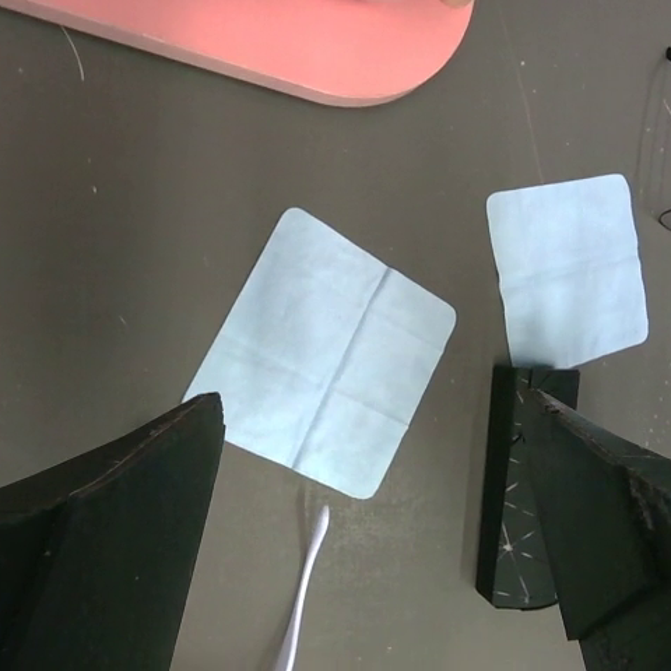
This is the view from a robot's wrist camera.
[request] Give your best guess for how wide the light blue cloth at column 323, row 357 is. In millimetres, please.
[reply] About 134mm
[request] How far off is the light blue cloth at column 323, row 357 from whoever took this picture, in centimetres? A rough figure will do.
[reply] About 33cm
